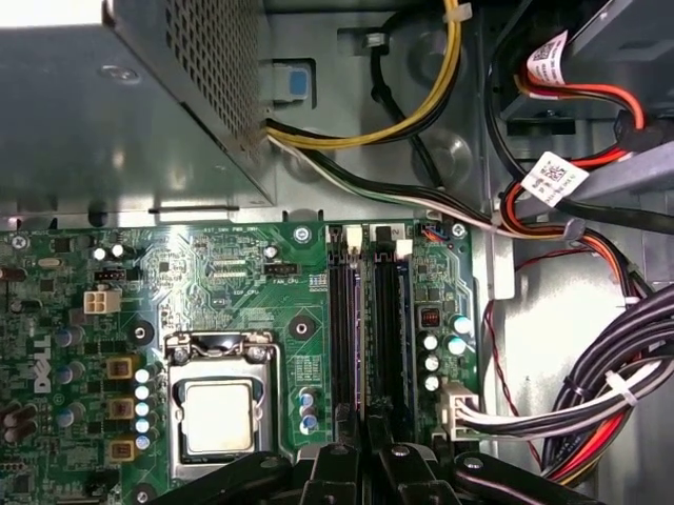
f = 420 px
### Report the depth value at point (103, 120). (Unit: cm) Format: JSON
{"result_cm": 8.8}

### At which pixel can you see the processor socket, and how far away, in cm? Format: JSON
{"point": [219, 406], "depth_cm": 18.6}

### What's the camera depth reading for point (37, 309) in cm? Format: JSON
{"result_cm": 19.4}

